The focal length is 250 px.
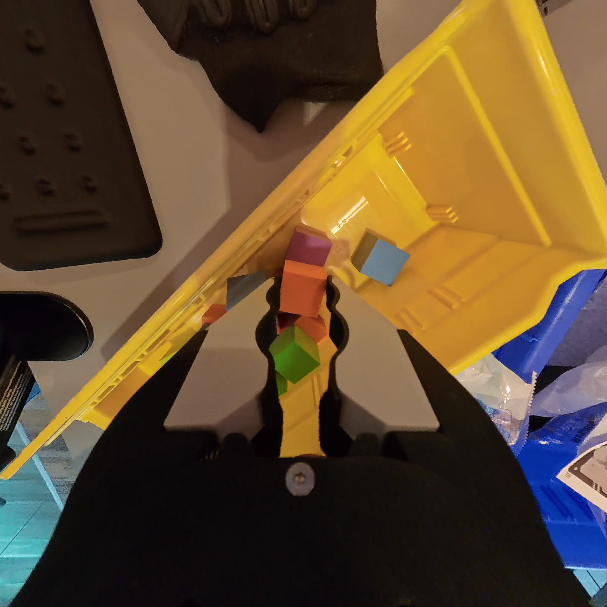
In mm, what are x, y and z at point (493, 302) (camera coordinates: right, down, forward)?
(87, 0, 117)

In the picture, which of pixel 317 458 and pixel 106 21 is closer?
pixel 317 458

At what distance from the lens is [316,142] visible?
164mm

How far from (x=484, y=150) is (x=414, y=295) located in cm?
7.7

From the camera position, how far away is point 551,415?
0.739 ft

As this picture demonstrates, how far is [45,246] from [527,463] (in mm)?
420

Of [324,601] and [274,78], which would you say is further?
[274,78]

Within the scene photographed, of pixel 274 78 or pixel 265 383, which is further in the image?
pixel 274 78

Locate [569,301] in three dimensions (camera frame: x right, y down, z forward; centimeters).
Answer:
(16.2, -0.1, 15.5)

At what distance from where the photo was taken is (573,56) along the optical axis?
0.492 feet

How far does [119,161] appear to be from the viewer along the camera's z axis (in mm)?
154

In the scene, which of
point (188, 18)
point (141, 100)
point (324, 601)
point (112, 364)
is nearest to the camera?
point (324, 601)

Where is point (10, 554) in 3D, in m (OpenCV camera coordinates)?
(-2.487, 2.127, 2.162)

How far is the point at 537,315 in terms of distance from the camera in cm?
10.2

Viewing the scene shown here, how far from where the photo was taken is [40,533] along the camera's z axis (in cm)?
207.9

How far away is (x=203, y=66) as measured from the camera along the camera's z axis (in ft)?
0.460

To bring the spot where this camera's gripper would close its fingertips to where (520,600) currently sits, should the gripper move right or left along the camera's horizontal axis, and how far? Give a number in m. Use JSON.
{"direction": "right", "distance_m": 0.031}

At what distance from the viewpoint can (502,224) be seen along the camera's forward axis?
12.8cm

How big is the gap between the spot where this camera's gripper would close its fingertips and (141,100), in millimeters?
145

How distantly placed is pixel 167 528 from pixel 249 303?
0.075m

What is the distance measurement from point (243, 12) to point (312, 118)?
0.056 meters

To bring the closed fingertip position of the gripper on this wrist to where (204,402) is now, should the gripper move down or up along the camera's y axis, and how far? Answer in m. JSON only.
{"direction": "down", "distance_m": 0.041}

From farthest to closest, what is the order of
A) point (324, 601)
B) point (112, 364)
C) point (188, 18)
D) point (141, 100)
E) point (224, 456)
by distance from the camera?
point (141, 100), point (188, 18), point (112, 364), point (224, 456), point (324, 601)

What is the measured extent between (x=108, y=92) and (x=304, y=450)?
0.747ft

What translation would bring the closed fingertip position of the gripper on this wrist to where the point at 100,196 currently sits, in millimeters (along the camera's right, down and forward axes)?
(-125, -51, 4)

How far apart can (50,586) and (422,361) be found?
0.300 feet

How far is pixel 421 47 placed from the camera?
0.075m
